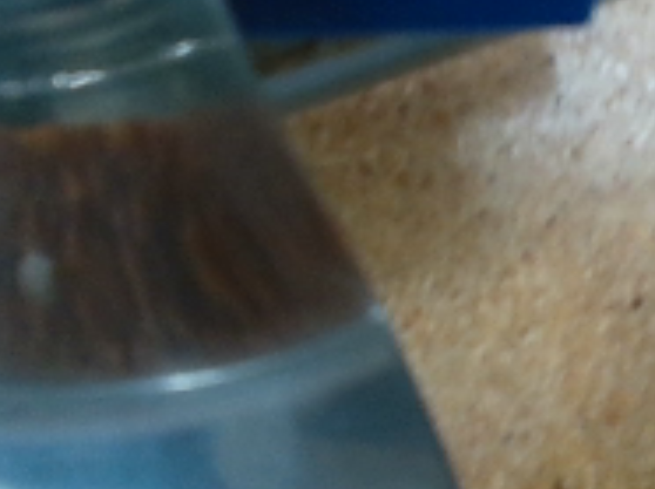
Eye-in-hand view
* **the spot at pixel (512,219) depth (centimetres):** 13.1
* **the spot at pixel (603,47) / the spot at pixel (434,170) distance (centimetres):** 2.6
* **the spot at pixel (357,145) range from camera (centimetres):** 13.3
* **lens-to-spot at pixel (529,153) distance (centimetres):** 13.2
* **the spot at pixel (498,72) depth value (centimetres):** 13.3
* **the spot at pixel (512,219) → the spot at pixel (529,153) length (centimetres):** 0.9
* **depth at the spot at pixel (434,170) (centimetres):** 13.2
